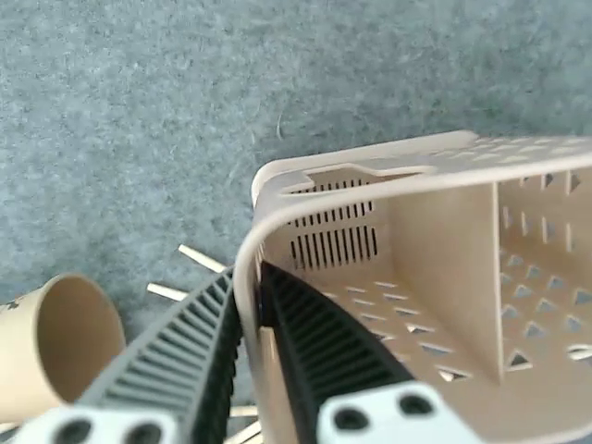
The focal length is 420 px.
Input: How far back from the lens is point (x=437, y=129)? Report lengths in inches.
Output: 10.3
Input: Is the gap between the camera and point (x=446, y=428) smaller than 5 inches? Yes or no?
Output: yes
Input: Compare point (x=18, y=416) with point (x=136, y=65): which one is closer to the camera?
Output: point (x=18, y=416)
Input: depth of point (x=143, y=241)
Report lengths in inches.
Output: 10.1
